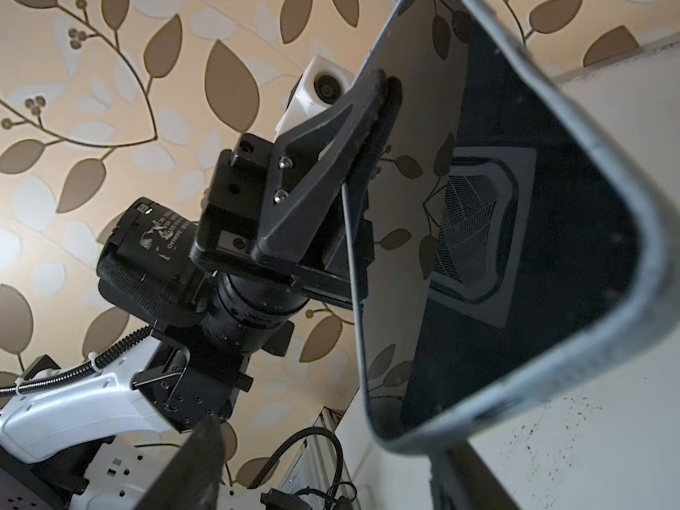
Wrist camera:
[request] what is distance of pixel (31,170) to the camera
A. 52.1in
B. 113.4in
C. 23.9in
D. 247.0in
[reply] C
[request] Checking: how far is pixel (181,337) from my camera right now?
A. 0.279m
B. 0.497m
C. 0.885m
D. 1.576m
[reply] A
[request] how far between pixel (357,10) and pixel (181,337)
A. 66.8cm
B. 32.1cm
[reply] A
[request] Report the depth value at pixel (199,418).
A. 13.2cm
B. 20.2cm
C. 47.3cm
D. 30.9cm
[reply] D
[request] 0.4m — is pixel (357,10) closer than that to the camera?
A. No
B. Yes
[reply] A
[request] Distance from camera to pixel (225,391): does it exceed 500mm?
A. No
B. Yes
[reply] A
